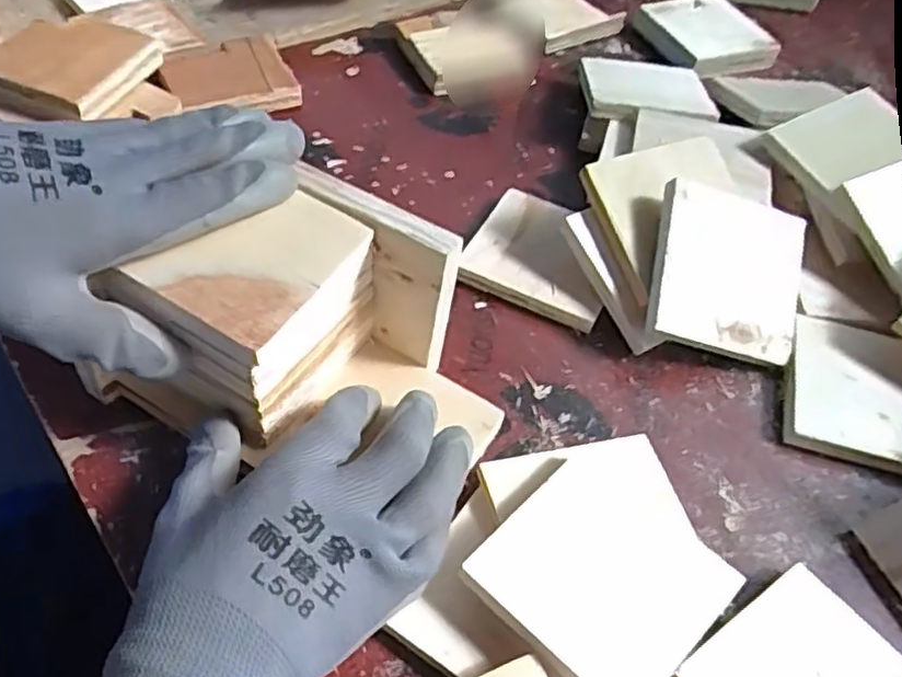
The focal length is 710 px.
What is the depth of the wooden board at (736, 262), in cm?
40.8
